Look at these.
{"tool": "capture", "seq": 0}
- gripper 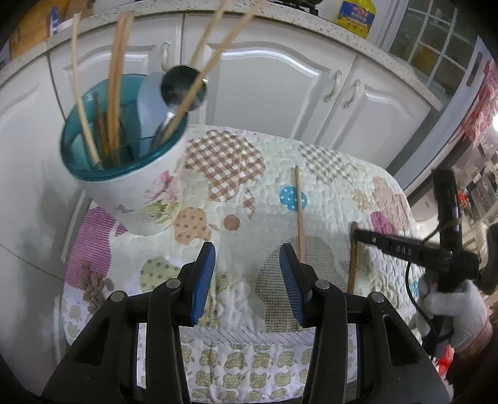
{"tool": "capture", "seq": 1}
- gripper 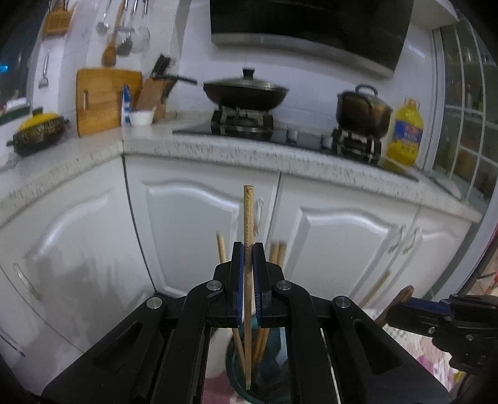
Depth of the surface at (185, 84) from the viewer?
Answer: Roughly 85.6 cm from the viewpoint.
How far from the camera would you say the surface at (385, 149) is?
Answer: Roughly 79.9 cm from the viewpoint.
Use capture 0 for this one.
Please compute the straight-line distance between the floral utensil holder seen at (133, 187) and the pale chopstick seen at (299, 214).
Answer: That's roughly 19.9 cm.
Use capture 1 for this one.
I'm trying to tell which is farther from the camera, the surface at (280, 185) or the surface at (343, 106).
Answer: The surface at (343, 106), I'd say.
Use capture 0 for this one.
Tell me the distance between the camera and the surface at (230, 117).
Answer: About 51.2 cm.
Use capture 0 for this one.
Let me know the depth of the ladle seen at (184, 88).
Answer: About 11.5 cm.
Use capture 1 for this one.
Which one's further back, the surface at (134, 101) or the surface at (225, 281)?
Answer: Probably the surface at (134, 101).
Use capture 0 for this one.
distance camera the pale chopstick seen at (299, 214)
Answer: 24.7 cm.
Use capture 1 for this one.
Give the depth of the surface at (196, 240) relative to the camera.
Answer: The surface at (196, 240) sits about 56.3 cm away.
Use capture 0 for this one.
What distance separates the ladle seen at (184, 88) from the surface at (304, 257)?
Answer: That's roughly 21.0 cm.
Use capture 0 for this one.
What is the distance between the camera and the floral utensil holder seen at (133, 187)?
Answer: It's 11.9 cm away.
